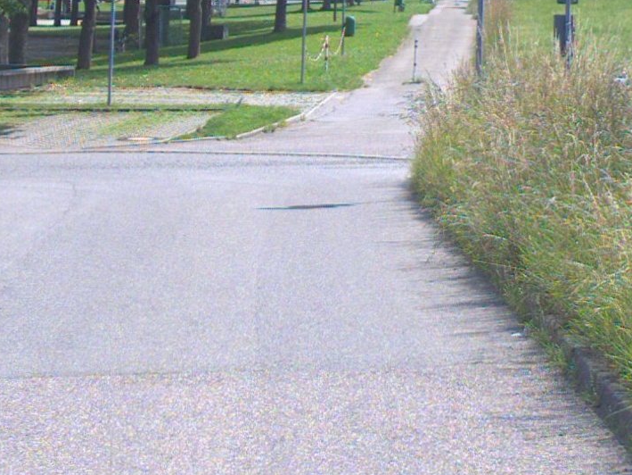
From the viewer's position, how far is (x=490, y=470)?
38.4 ft

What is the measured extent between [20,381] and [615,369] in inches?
119

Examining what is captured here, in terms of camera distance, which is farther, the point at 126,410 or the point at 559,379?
the point at 559,379

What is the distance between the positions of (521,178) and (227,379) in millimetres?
6044

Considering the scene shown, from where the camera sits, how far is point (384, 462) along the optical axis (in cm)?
1185

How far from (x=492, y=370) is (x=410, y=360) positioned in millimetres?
677

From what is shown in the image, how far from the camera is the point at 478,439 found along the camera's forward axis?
12537 millimetres

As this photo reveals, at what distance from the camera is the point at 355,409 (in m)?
13.6

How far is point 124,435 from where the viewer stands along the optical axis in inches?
502

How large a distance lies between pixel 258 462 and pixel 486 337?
16.6ft

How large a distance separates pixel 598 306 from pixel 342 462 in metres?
3.61

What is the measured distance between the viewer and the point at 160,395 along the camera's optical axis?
1433 cm

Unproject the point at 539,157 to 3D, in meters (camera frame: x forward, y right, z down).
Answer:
(20.38, 1.49, -0.53)

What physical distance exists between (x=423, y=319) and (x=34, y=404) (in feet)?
13.9

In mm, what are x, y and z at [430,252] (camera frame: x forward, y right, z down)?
(23231, 866, 108)

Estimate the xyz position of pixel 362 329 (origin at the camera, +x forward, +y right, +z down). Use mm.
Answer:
(17354, 263, 520)

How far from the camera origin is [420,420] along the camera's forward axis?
518 inches

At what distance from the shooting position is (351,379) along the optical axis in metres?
14.8

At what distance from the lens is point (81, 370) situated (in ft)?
50.7
